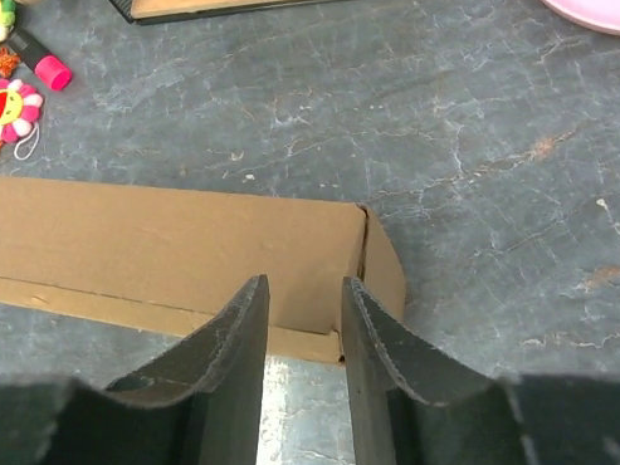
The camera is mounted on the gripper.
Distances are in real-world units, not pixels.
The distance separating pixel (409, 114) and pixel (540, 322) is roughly 0.18 meters.
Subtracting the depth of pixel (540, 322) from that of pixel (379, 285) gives -0.10 meters.
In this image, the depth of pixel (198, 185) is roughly 0.43 meters.
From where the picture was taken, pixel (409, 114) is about 0.39 meters away.
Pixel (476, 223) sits 0.36 meters from the camera.
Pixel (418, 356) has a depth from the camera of 0.09 meters.
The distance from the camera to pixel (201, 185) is 0.43 meters.
